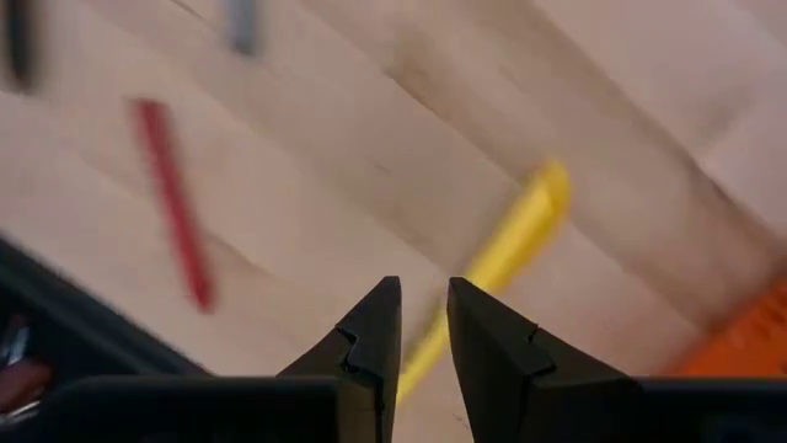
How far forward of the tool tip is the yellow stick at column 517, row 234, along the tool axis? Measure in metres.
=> 0.042 m
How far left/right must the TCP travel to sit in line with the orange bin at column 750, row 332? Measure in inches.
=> right 4.9 in
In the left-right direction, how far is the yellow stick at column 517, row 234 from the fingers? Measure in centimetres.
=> right 3.6 cm
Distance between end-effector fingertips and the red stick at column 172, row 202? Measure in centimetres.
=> 11.2 cm
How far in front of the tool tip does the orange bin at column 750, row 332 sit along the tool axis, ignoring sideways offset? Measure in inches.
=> 1.2 in
